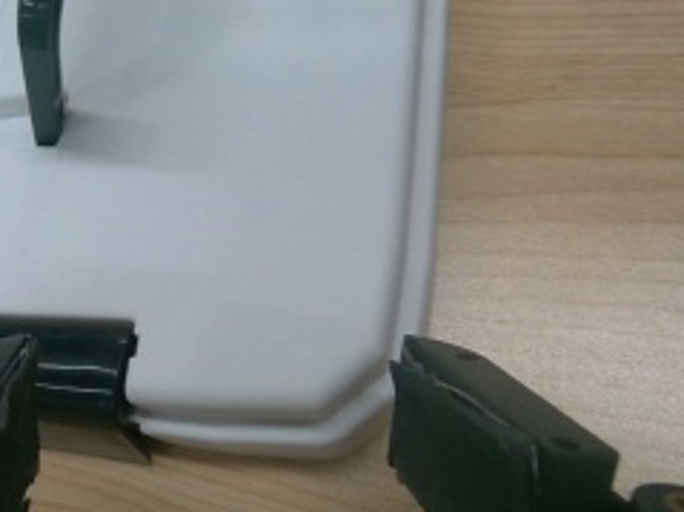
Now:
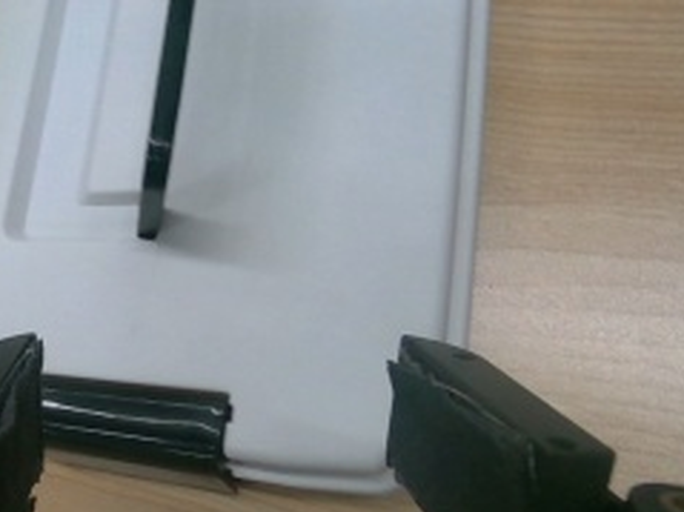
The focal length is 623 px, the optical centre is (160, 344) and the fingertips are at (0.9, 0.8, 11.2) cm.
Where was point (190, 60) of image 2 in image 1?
out of view
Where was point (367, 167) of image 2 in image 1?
[306, 46]
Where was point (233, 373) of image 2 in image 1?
[139, 298]
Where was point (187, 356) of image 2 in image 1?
[84, 281]
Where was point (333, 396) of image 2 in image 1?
[262, 319]
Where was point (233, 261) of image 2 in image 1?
[142, 166]
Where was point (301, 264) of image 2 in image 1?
[225, 163]
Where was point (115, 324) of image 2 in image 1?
[2, 247]
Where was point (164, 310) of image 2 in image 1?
[60, 226]
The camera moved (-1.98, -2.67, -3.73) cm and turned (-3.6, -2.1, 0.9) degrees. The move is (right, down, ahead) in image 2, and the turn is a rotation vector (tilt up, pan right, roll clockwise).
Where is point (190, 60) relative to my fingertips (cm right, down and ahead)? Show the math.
In image 1: out of view, so can't triangulate
Depth by eye ≈ 19.7 cm
Right of the camera = (x - centre x) * depth / focal length = (190 - 160) * 19.7 / 623 = 0.9 cm
Down from the camera = (y - centre y) * depth / focal length = (60 - 344) * 19.7 / 623 = -9.0 cm
Offset = (right, down, depth) - fingertips = (0.9, -9.0, 19.7) - (0.9, 0.8, 11.2) = (0.0, -9.8, 8.5) cm
Would the fingertips close on that exact spot? no
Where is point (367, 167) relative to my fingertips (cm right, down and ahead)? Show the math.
In image 1: (306, 46)
Lens distortion: small
With the camera's turn undone = (306, 46) rotated by (3.6, 2.1, -0.9) degrees = (330, -9)
Shift in y = -9 - 167 = -176 px
Pixels from centre = -9 - 344 = -353 px
Depth = (focal length * move down - pixels from centre * move ahead) / shift = (623 * (-2.67) - (-353) * (-3.73)) / (-176) = (-1663.41 - 1316.69) / (-176) = -2980.1 / (-176) = 16.9 cm
Right of the camera = (x - centre x) * depth / focal length = (367 - 160) * 16.9 / 623 = 5.6 cm
Down from the camera = (y - centre y) * depth / focal length = (167 - 344) * 16.9 / 623 = -4.8 cm
Offset = (right, down, depth) - fingertips = (5.6, -4.8, 16.9) - (0.9, 0.8, 11.2) = (4.7, -5.6, 5.7) cm
Would the fingertips close on that exact spot? no
